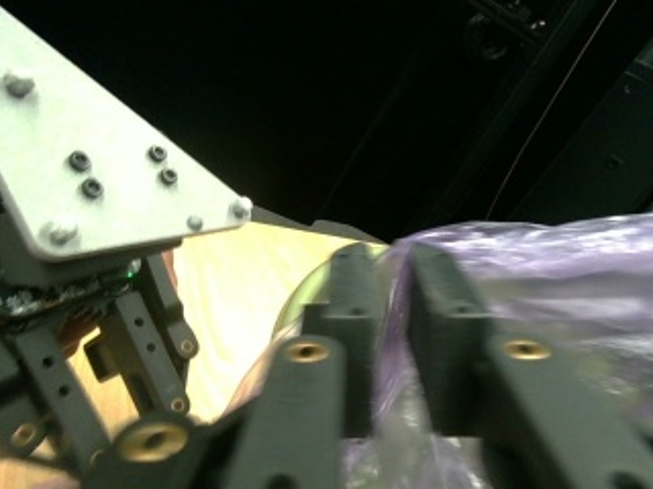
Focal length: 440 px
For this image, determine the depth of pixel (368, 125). The camera is 55.5 in from pixel (368, 125).
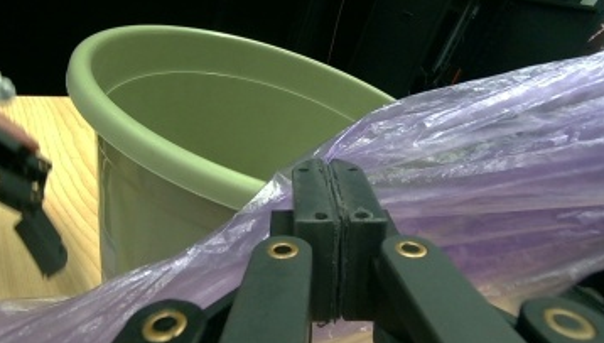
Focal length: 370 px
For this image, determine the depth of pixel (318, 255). The camera is 3.1 in from pixel (318, 255).
